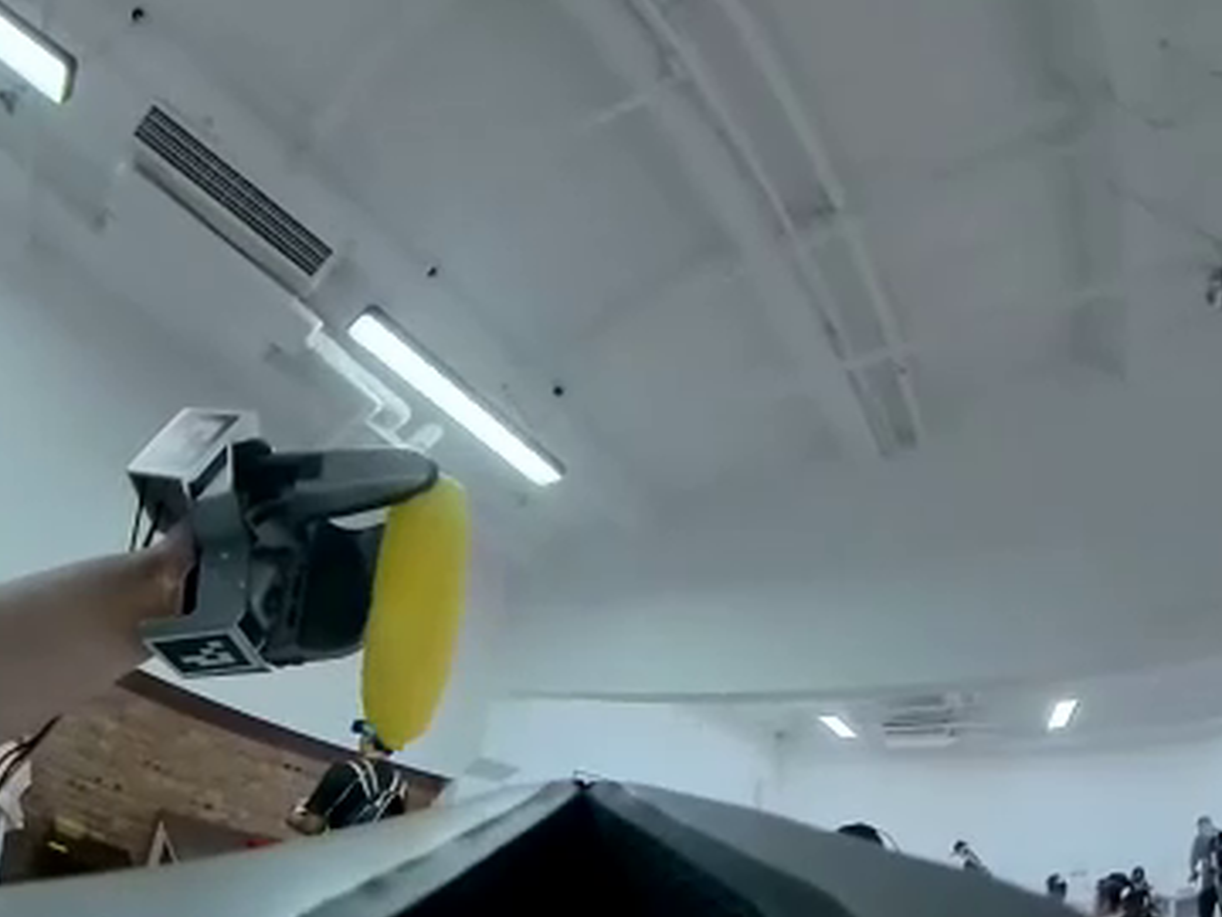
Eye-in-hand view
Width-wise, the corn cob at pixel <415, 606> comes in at 2.0 in.
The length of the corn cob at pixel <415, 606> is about 6.2 in.
